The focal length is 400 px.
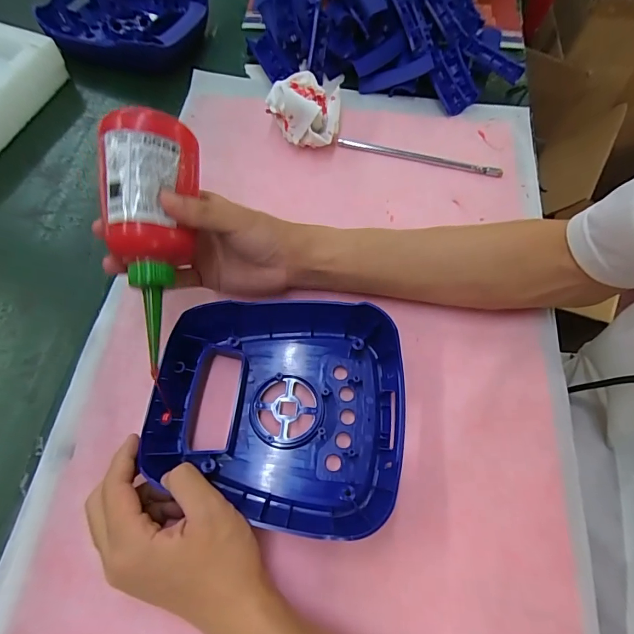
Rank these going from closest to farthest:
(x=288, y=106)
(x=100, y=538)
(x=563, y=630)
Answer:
(x=100, y=538)
(x=563, y=630)
(x=288, y=106)

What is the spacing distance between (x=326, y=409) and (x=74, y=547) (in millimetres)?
197

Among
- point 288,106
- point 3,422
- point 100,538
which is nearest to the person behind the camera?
point 100,538

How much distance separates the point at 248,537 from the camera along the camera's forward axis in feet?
0.771

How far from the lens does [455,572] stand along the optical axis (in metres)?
0.268

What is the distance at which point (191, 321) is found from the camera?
0.319 metres

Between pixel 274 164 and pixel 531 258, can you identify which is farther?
pixel 274 164

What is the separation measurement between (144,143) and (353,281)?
18.3 cm

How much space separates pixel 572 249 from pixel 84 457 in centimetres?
40.0

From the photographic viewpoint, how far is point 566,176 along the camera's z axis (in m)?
1.049

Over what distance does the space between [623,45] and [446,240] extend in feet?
3.137

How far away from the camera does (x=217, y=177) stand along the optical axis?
17.42 inches

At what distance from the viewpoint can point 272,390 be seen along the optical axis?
0.320 m

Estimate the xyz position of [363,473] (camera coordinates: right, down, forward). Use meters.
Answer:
(0.034, 0.116, 0.293)

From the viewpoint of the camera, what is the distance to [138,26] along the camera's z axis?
1.710ft

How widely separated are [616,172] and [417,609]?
47.43 inches

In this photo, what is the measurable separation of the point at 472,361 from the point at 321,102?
30.5 cm

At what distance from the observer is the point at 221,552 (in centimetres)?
22.2

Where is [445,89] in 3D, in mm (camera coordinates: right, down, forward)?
(150, -265, 485)

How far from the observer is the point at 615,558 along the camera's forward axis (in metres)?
0.318

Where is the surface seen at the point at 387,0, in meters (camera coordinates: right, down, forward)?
(0.082, -0.370, 0.490)

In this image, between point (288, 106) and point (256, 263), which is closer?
point (256, 263)

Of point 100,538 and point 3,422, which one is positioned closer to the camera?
point 100,538
